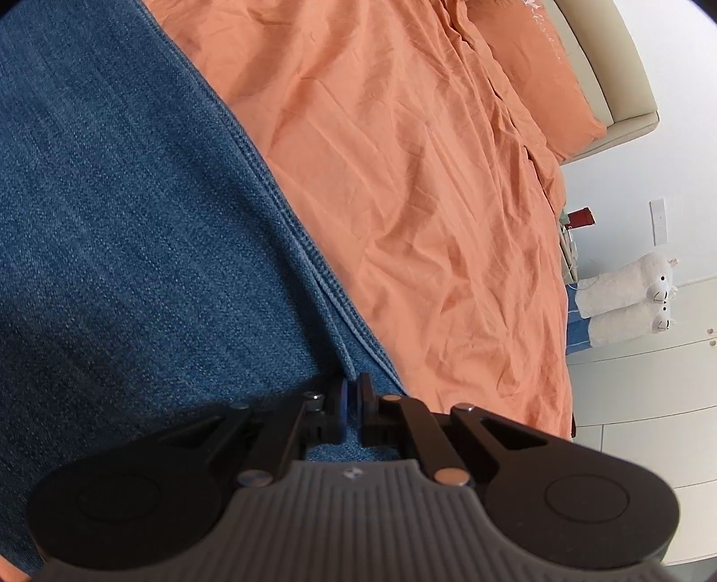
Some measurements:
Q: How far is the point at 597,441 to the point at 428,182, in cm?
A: approx. 192.4 cm
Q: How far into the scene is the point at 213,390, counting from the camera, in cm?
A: approx. 12.2 cm
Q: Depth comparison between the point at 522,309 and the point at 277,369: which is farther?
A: the point at 522,309
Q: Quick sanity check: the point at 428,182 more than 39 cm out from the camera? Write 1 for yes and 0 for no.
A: 0
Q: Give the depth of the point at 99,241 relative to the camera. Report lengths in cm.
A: approx. 9.6 cm
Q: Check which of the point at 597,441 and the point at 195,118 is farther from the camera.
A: the point at 597,441
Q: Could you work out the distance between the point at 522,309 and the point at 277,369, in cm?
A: approx. 30.8 cm
